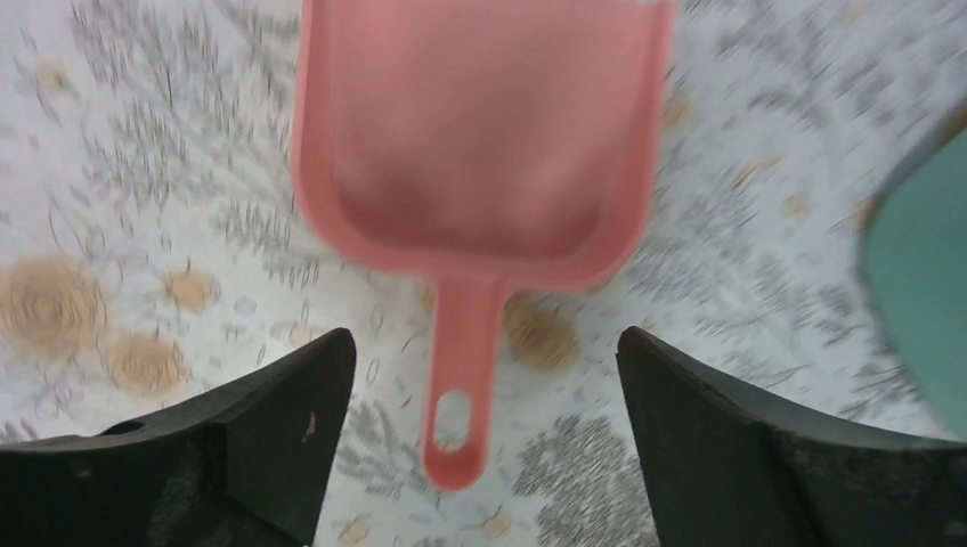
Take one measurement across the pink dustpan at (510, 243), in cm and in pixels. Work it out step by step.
Actual size ≈ 13.4 cm
Endpoints: (320, 237), (633, 247)
Apparent size = √((633 - 320)² + (247 - 237)²) = 313 px
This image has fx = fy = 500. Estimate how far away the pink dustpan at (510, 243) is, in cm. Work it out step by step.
Distance = focal length × actual size / apparent size = 500 × 13.4 / 313 = 21.4 cm
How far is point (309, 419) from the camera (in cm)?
11.4
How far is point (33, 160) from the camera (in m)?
0.187
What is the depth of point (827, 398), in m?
0.263
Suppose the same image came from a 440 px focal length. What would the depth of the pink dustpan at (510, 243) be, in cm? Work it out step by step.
Distance = focal length × actual size / apparent size = 440 × 13.4 / 313 = 18.8 cm
